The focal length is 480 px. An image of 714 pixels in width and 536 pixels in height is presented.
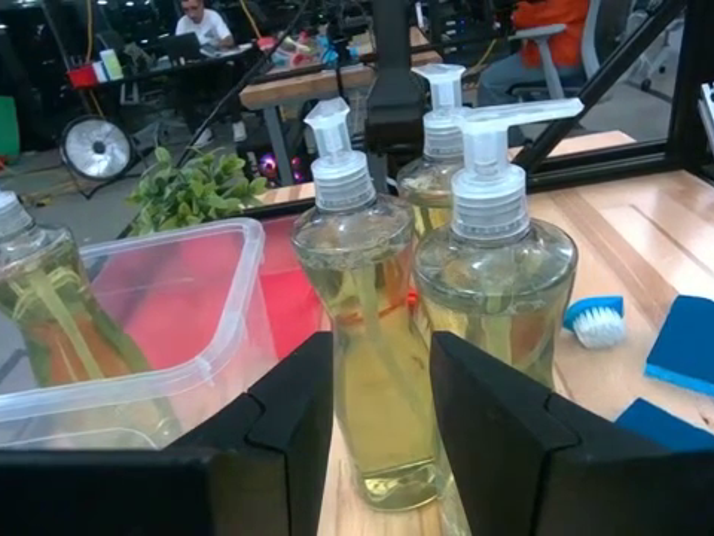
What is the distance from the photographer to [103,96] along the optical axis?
3.686m

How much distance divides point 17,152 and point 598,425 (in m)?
5.638

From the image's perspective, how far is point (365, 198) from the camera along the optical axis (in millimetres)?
221

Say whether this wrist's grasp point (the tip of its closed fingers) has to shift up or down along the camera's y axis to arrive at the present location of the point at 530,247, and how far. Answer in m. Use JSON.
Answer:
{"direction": "up", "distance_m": 0.027}

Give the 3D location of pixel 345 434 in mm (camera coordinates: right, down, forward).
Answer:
(-7, 95, 273)

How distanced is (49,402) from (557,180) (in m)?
0.614

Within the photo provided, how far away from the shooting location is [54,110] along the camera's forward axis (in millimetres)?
4364

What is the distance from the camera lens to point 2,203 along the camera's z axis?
258 mm

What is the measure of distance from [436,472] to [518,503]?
0.243 m

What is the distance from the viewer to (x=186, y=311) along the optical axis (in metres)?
0.410

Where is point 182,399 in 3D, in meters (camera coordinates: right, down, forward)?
(-0.082, 0.062, 0.221)

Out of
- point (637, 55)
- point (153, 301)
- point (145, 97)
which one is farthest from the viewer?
point (145, 97)

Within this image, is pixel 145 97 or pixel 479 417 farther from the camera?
pixel 145 97

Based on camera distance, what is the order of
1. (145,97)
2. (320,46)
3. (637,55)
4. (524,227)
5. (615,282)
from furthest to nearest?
(145,97) > (320,46) > (637,55) > (615,282) > (524,227)

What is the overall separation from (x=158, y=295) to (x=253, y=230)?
0.109 m

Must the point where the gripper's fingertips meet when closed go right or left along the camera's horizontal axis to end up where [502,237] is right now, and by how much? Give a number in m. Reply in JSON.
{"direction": "right", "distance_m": 0.045}

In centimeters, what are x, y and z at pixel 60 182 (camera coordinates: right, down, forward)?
(-255.2, -73.5, 402.8)

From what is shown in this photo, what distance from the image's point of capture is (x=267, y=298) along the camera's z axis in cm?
53.4

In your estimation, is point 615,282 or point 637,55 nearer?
point 615,282

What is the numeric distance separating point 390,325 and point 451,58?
6.126 feet

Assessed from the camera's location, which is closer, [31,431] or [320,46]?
[31,431]

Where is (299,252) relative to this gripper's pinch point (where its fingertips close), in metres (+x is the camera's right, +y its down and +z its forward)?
(-0.033, -0.027, 0.112)

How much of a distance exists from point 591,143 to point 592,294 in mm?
370

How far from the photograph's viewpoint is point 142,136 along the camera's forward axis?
3.835 meters

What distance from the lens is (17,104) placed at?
14.248 feet

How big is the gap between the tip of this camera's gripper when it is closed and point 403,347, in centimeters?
12.8

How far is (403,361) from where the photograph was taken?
0.780ft
